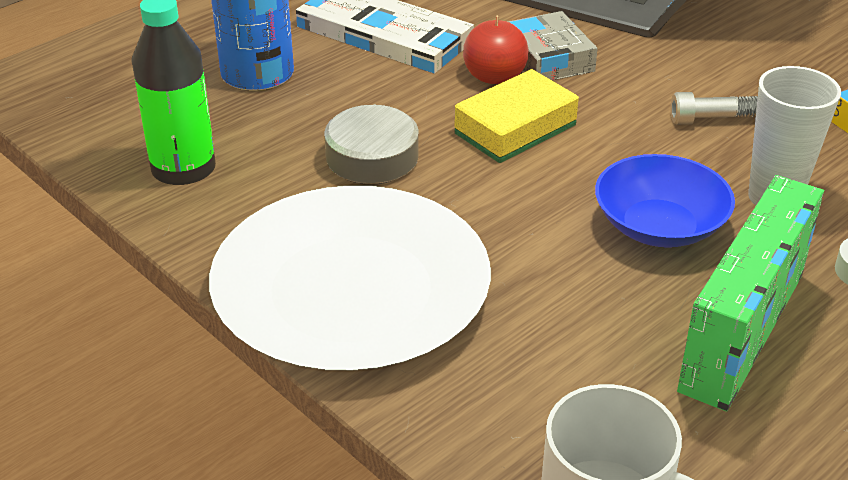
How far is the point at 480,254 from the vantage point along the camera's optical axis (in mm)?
983

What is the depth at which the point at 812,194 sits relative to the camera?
0.933m

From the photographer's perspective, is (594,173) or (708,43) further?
(708,43)

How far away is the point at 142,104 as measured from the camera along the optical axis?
1049mm

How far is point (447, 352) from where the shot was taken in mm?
926

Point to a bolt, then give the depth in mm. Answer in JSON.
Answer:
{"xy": [709, 107], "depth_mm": 1150}

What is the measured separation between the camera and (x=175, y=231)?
1.040 metres

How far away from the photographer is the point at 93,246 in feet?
6.846

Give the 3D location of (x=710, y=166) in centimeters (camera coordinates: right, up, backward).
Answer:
(26.2, 6.7, -111.2)

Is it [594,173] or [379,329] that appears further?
[594,173]

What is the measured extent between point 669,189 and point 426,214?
0.715ft

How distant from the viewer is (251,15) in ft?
3.784

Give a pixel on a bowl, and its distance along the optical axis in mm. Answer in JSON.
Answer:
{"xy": [664, 199], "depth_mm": 1067}

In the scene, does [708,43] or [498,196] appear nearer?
[498,196]

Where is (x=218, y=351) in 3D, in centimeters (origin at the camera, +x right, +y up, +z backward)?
(-31.9, -17.3, -188.8)

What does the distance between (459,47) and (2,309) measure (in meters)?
1.050

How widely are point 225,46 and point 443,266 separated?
35.4cm

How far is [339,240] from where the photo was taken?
102.4 cm

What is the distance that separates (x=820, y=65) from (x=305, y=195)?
0.566 m
